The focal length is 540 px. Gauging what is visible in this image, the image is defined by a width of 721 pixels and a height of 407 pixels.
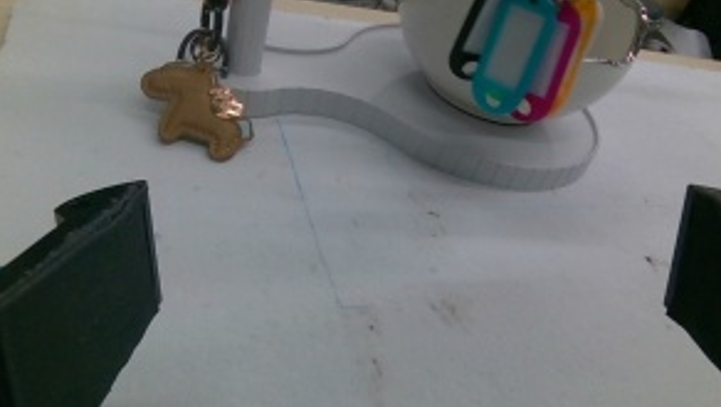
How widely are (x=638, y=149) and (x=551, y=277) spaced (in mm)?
176

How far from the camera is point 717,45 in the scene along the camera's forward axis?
9.162 feet

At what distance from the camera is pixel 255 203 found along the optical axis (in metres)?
0.225

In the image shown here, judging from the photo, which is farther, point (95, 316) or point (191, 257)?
point (191, 257)

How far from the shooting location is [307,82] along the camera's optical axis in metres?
0.285

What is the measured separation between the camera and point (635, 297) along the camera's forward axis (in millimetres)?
245

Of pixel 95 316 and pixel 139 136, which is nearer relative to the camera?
pixel 95 316

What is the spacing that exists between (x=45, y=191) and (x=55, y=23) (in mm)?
141

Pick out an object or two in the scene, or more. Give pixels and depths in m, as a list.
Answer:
- white stand (475, 144): 0.285 m
- brown horse-shaped fob (198, 104): 0.247 m

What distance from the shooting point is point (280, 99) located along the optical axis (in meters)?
0.276

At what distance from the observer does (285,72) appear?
0.288 metres

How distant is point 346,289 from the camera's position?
204 mm

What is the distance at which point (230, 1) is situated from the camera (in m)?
0.254

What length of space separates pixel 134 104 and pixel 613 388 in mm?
239

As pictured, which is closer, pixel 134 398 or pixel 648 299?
pixel 134 398

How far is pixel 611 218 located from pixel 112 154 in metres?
0.250

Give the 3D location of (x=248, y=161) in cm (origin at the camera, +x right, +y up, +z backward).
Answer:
(-5.2, 1.9, -24.5)

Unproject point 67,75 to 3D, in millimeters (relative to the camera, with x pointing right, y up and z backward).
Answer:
(-143, 63, -258)
